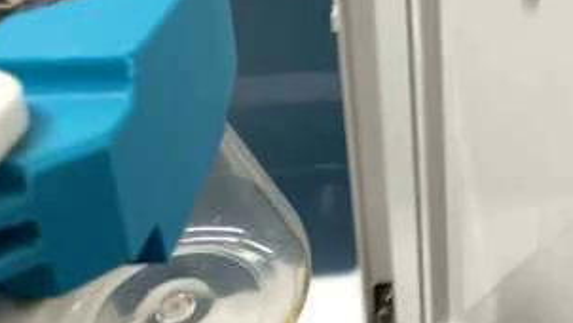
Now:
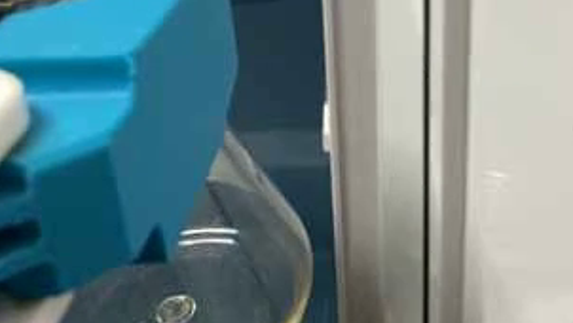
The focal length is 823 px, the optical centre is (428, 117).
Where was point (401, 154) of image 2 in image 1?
[391, 23]
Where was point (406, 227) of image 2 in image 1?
[398, 81]
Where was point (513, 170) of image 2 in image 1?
[471, 13]
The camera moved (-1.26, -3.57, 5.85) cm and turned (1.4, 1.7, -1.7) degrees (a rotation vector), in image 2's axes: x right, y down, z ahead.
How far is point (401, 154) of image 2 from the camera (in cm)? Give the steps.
Match in image 1: (391, 23)
Lens distortion: small
With the camera's turn undone = (391, 23) rotated by (-1.4, -1.7, 1.7) degrees = (369, 42)
Shift in y = 42 - 154 = -112 px
Pixels from centre = 42 - 117 = -75 px
Depth = (focal length * move down - pixels from centre * move ahead) / shift = (823 * (-3.57) - (-75) * 5.85) / (-112) = (-2938.11 - (-438.75)) / (-112) = -2499.36 / (-112) = 22.3 cm
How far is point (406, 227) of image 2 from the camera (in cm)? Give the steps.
Match in image 1: (398, 81)
Lens distortion: small
With the camera's turn undone = (398, 81) rotated by (-1.4, -1.7, 1.7) degrees = (374, 100)
Shift in y = 100 - 227 = -127 px
Pixels from centre = 100 - 117 = -17 px
Depth = (focal length * move down - pixels from centre * move ahead) / shift = (823 * (-3.57) - (-17) * 5.85) / (-127) = (-2938.11 - (-99.45)) / (-127) = -2838.66 / (-127) = 22.4 cm
